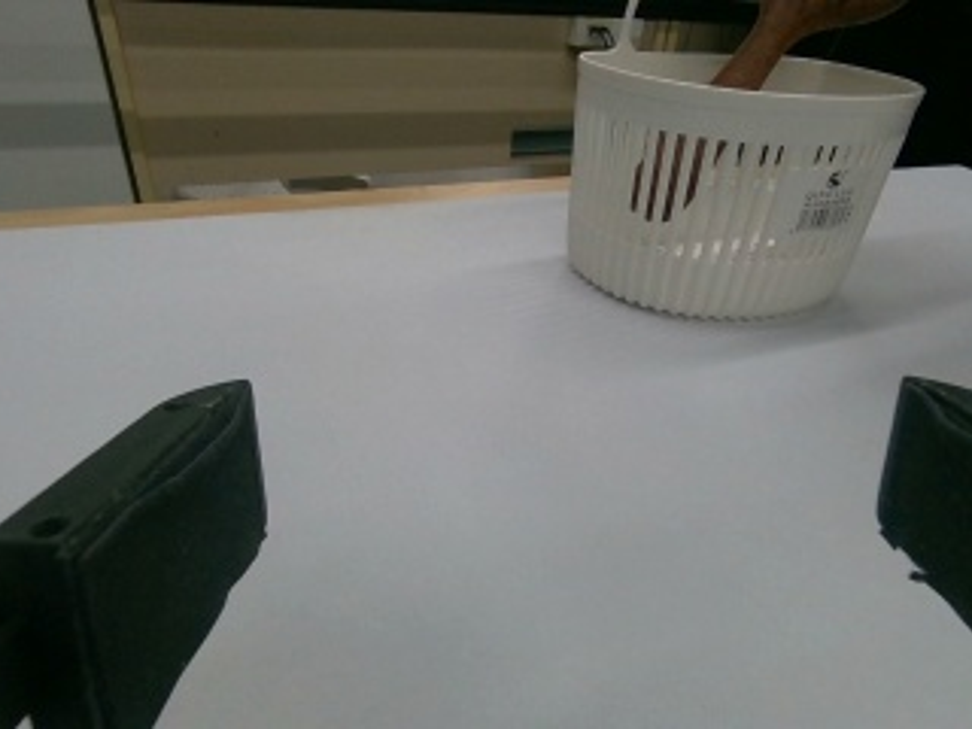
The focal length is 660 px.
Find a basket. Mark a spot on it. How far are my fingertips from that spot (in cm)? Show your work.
Where the fingertips would meet: pixel (555, 408), depth ~ 11.4 cm
Basket: pixel (742, 198), depth ~ 26.8 cm
Forward = object depth - fingertip depth = 26.8 - 11.4 = 15.4 cm
Right of the fingertips ~ 9.0 cm
Down from the fingertips ~ -7.5 cm
Distance = sqrt(forward**2 + right**2 + down**2) = sqrt(15.4**2 + 9.0**2 + (-7.5)**2) = 19.3 cm
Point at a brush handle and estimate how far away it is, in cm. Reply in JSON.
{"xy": [770, 47], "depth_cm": 31.0}
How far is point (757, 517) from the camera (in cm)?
19.8
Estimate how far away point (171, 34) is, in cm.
116.1
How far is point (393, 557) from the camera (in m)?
0.177
